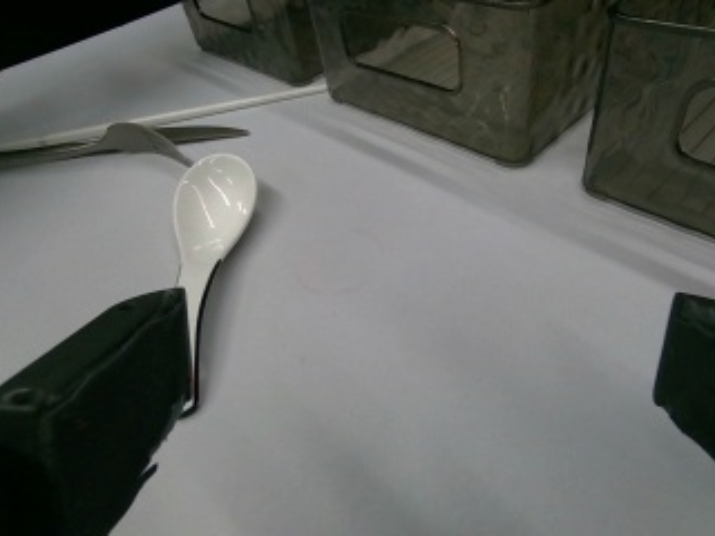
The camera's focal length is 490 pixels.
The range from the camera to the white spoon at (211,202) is 23.8 cm.
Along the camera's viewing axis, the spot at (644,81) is 16.9 cm out.
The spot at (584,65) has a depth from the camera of 23.0 cm.
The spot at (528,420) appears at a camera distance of 14.7 cm.
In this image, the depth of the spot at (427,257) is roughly 20.4 cm.
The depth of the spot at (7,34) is 51.0 cm.
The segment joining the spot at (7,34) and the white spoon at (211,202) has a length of 45.0 cm.
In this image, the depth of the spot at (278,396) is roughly 17.2 cm.
